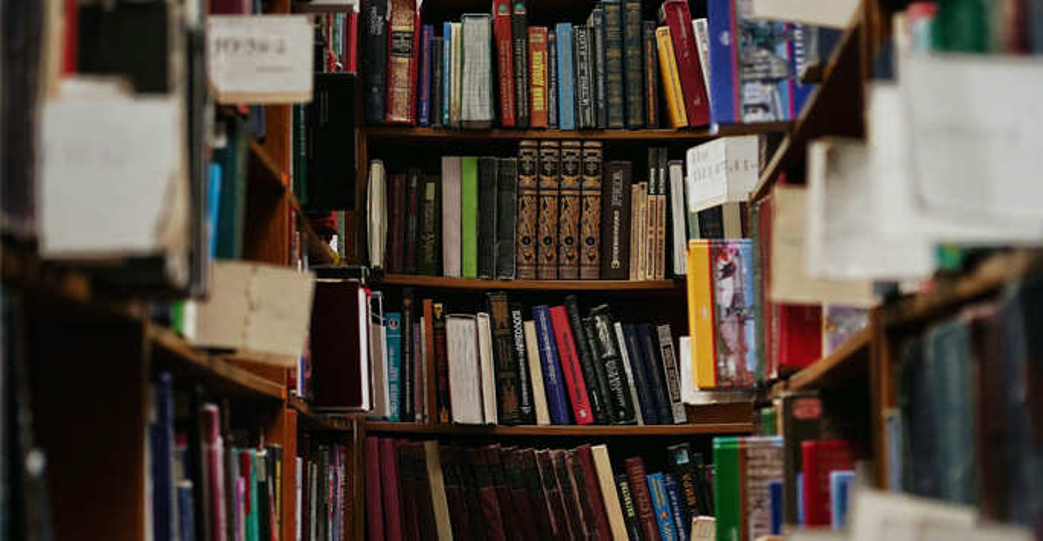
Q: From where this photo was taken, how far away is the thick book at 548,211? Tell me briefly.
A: It's roughly 344 centimeters from the lens.
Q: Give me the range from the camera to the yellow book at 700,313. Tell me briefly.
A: The camera is 272 centimeters from the yellow book at 700,313.
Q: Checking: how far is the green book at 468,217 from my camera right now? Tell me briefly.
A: Around 343 centimeters.
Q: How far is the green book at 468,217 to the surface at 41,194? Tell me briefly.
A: It's about 162 centimeters.
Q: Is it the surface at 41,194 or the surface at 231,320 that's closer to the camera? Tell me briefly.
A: The surface at 41,194, it seems.
